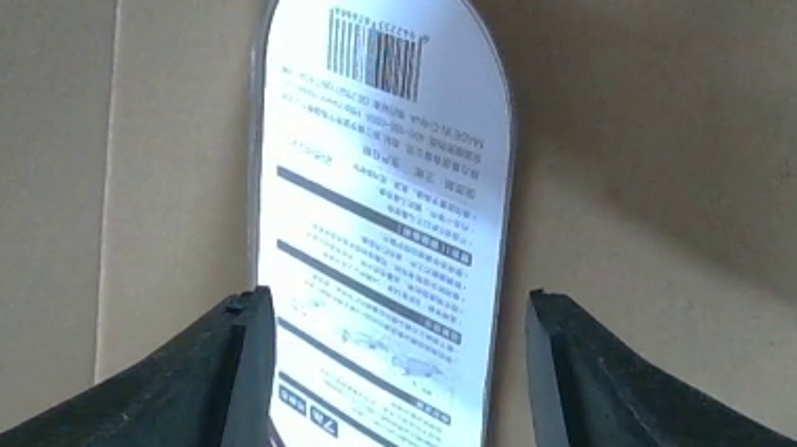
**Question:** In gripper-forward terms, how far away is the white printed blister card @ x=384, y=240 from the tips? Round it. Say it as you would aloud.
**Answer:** Four centimetres

